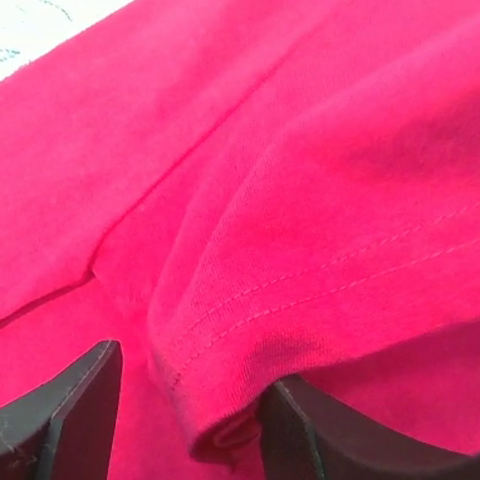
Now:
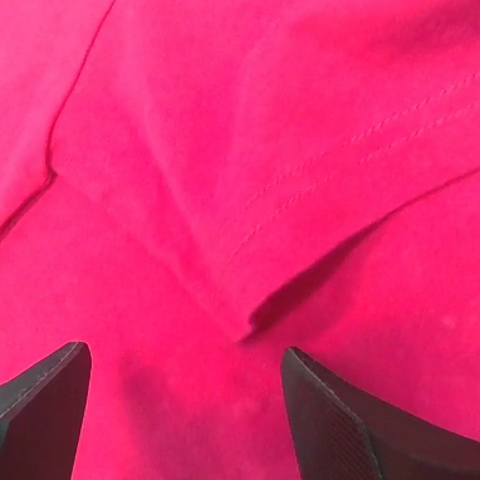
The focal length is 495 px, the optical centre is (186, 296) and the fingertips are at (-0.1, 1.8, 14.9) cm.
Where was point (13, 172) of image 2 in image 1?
[52, 260]
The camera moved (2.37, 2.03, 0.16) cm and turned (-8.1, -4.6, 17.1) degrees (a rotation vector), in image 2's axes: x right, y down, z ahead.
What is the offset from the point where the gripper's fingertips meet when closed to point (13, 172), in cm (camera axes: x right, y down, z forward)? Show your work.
Match in image 1: (52, 260)
Lens distortion: small
With the camera's turn undone = (52, 260) rotated by (8.1, 4.6, -17.1) degrees = (77, 226)
Disparity in x = 77 − 13 = 64 px
Pixels from centre = 77 − 186 = -109 px
Depth = (focal length × move right − pixels from centre × move ahead) ÷ disparity = (495 × 2.37 − (-109) × 0.16) ÷ 64 = (1173.15 − (-17.44)) ÷ 64 = 1190.59 ÷ 64 = 18.6 cm
Right of the camera = (x − centre x) × depth ÷ focal length = (13 − 186) × 18.6 ÷ 495 = -6.5 cm
Down from the camera = (y − centre y) × depth ÷ focal length = (172 − 296) × 18.6 ÷ 495 = -4.7 cm
From the fingertips = (right, down, depth) − fingertips = (-6.5, -4.7, 18.6) − (-0.1, 1.8, 14.9) = (-6.4, -6.5, 3.7) cm
Is that point where the fingertips would close? no
